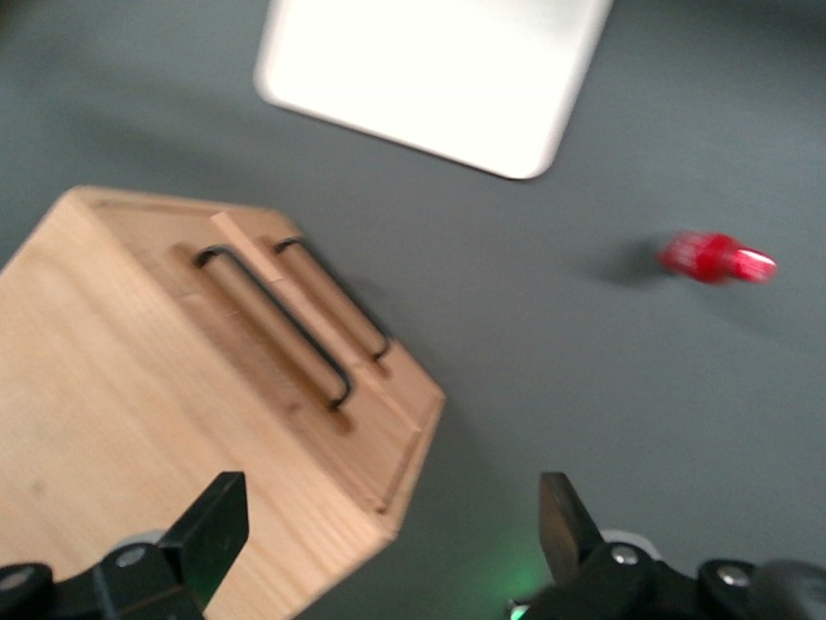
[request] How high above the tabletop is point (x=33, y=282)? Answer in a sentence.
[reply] Point (x=33, y=282) is 33.8 cm above the tabletop.
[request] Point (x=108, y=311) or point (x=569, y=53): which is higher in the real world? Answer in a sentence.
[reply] The one that's higher is point (x=108, y=311).
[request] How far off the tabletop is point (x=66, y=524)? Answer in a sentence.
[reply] Relative to the tabletop, the height of point (x=66, y=524) is 34.1 cm.
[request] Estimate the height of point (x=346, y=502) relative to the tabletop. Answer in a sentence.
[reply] Measured up from the tabletop, point (x=346, y=502) is at 34.2 cm.
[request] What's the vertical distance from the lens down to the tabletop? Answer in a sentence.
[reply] The lens's height over the tabletop is 64.2 cm.
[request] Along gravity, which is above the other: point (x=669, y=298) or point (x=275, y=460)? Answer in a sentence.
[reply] Of point (x=669, y=298) and point (x=275, y=460), point (x=275, y=460) is higher.
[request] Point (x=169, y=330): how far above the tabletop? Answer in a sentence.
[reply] Relative to the tabletop, the height of point (x=169, y=330) is 33.9 cm.
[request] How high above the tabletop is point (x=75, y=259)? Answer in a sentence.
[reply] Point (x=75, y=259) is 33.8 cm above the tabletop.
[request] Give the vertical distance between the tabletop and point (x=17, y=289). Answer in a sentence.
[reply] Relative to the tabletop, the height of point (x=17, y=289) is 33.8 cm.
